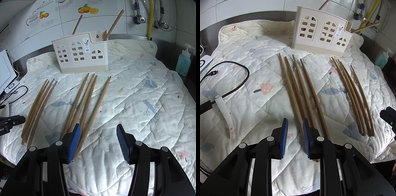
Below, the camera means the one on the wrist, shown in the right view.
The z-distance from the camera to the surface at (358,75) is twenty-five centimetres.
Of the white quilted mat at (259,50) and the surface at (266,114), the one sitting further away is the white quilted mat at (259,50).
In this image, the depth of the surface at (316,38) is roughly twenty-three centimetres.
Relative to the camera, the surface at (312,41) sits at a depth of twenty-four centimetres.
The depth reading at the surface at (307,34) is twenty-two centimetres.
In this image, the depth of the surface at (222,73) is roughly seventeen centimetres.
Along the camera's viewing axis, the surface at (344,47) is twenty-six centimetres out.
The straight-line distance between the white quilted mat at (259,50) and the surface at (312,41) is sixteen centimetres.
